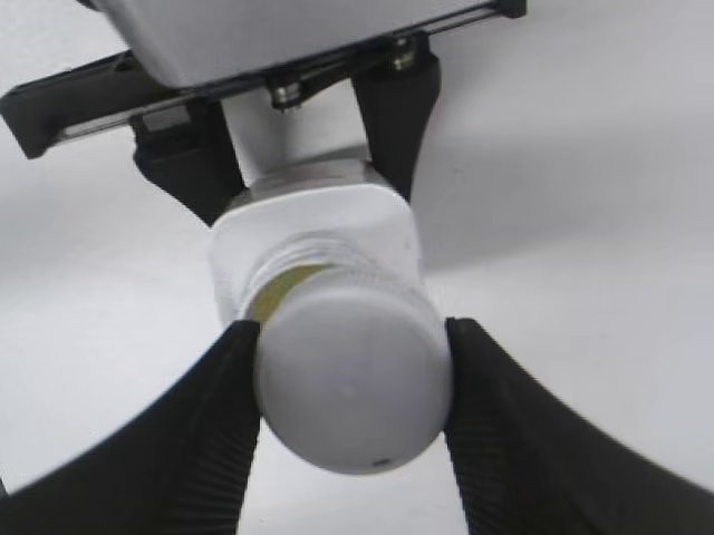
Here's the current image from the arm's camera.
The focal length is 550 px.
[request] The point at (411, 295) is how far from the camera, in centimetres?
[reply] About 10.9 centimetres from the camera.
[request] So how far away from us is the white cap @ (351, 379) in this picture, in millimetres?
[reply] 106 millimetres.
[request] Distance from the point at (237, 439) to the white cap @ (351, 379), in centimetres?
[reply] Around 2.4 centimetres, point to point.
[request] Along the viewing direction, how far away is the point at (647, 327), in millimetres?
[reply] I'd estimate 249 millimetres.
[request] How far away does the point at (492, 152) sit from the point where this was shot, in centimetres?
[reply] I'd say 24.1 centimetres.
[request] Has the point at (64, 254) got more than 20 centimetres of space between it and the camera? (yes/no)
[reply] Yes
